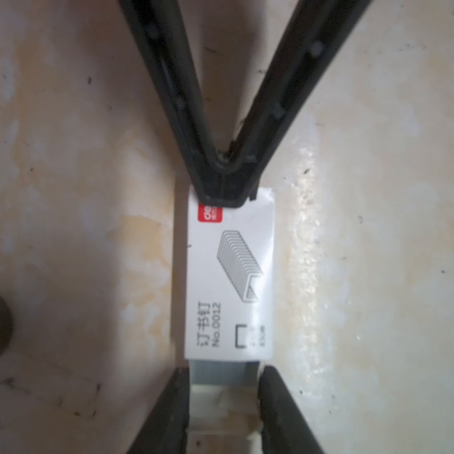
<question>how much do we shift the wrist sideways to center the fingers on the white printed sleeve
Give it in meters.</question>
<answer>0.004 m to the right</answer>
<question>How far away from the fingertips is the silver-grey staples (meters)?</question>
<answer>about 0.007 m</answer>
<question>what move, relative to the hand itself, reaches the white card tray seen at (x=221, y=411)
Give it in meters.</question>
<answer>0.000 m to the left, 0.002 m down, 0.007 m back</answer>
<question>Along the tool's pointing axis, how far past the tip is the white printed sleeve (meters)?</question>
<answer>about 0.011 m</answer>
